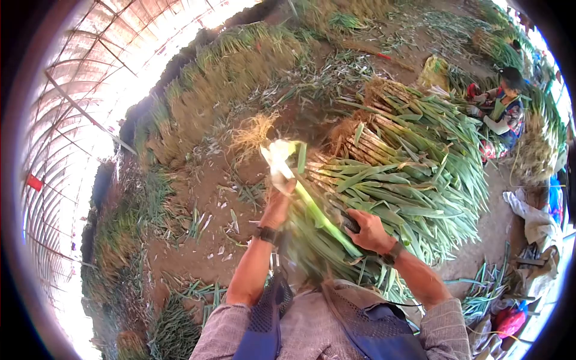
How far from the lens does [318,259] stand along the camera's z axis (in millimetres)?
798

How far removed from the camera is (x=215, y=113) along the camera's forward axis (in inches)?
90.96

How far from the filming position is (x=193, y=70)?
193.1cm

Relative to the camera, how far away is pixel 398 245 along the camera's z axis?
403mm

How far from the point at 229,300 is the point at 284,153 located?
38.2 cm

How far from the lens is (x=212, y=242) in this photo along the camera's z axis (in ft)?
5.772

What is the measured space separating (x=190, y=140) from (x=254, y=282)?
2555 mm

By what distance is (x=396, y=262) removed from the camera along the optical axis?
386mm

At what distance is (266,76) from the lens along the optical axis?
229.1 centimetres

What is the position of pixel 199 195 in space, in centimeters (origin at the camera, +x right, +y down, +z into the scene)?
(-125.0, 15.5, 202.6)

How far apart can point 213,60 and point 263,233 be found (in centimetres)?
265.2

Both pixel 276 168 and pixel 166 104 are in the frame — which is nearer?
pixel 276 168

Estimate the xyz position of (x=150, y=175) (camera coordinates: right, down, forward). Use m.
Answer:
(-2.329, -0.125, 2.149)

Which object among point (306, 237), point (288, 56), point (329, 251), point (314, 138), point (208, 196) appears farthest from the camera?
point (288, 56)

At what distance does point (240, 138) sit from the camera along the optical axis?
38.6 centimetres

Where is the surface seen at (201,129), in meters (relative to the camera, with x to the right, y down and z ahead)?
(-1.456, -0.788, 2.342)

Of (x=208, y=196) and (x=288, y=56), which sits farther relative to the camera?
(x=288, y=56)

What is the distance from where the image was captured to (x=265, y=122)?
412 millimetres

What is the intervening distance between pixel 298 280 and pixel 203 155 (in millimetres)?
1984

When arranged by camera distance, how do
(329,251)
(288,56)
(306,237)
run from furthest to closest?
(288,56)
(306,237)
(329,251)

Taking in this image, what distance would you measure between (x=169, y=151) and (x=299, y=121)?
6.246 ft

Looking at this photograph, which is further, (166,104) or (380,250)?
(166,104)

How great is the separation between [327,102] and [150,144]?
2.557m
